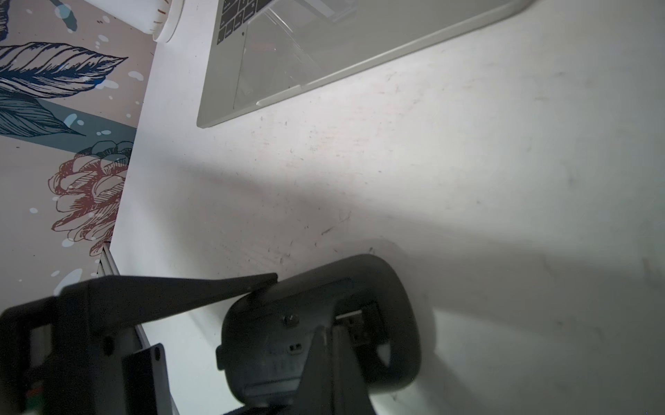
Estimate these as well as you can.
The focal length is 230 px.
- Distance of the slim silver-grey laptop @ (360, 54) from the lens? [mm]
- 139 millimetres
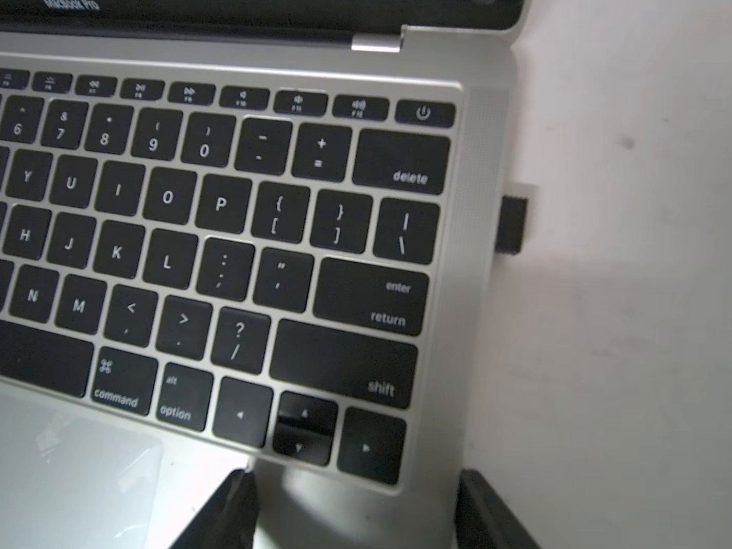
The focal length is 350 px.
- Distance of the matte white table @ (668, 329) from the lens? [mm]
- 95 millimetres
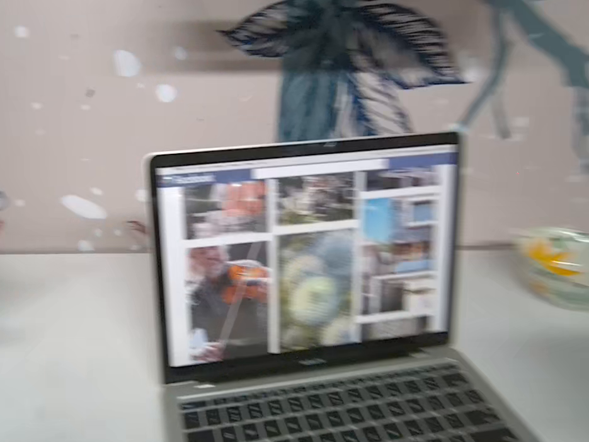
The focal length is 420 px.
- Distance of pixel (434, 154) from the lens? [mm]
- 443 millimetres
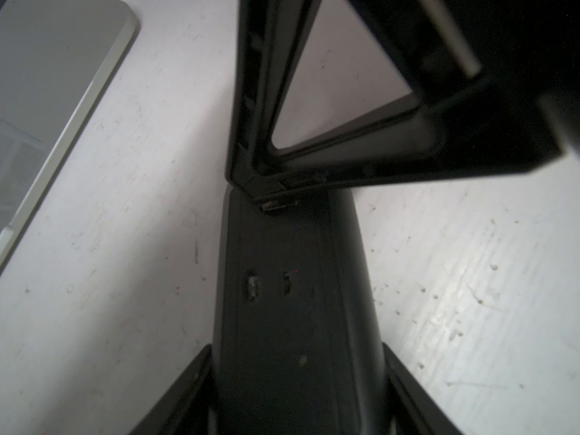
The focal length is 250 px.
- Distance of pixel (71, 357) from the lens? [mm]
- 119 millimetres
